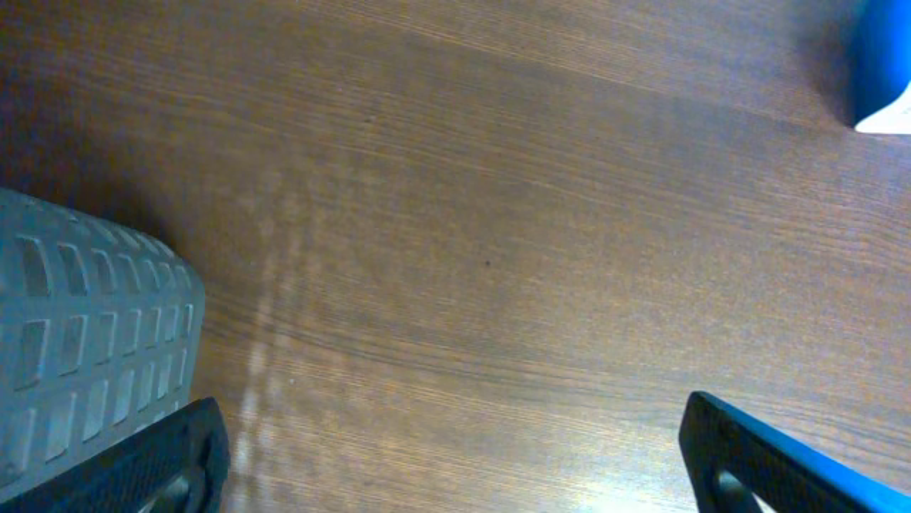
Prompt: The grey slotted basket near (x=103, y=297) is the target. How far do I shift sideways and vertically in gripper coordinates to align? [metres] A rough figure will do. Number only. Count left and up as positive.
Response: (+0.17, -0.04)

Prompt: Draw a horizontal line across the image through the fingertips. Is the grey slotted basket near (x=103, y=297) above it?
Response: yes

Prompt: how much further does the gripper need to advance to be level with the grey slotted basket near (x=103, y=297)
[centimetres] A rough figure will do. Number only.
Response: 12

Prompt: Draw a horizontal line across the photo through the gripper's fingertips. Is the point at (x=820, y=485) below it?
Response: yes

